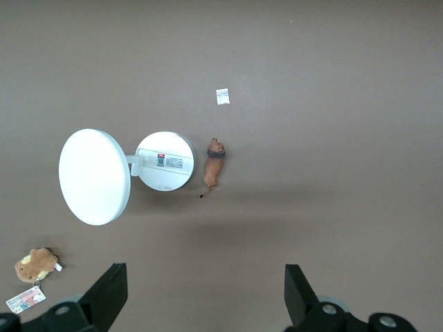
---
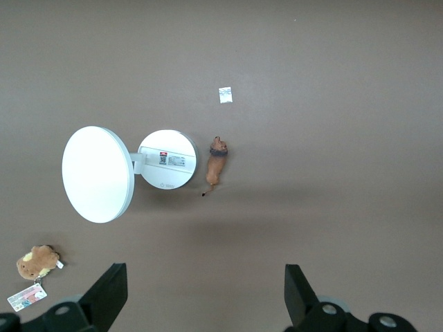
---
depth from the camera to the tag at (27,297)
60.5 centimeters

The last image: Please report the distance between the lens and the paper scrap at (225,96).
53.8 centimeters

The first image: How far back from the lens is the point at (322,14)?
51.2 centimeters

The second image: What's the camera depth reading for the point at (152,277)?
59.6 centimeters

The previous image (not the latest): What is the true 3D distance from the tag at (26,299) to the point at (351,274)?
72.6 centimeters

